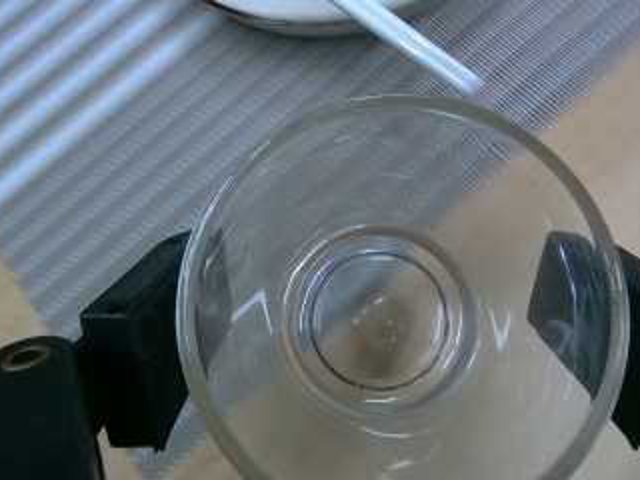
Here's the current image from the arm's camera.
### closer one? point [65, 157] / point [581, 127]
point [581, 127]

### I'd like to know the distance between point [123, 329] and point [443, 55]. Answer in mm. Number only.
139

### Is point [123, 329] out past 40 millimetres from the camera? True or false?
True

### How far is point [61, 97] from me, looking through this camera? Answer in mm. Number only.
227

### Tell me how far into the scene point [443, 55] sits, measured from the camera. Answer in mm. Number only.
153

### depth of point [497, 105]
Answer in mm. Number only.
187

